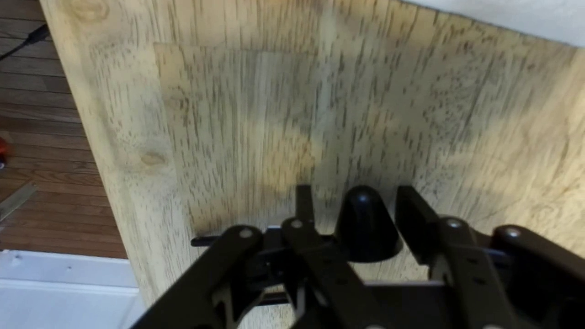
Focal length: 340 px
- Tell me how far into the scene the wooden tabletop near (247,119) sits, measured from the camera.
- 14.6 cm
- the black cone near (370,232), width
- 2.9 cm
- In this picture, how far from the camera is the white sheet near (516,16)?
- 11.9 cm
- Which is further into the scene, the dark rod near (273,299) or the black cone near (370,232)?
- the dark rod
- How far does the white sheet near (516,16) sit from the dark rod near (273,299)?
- 19.9 cm
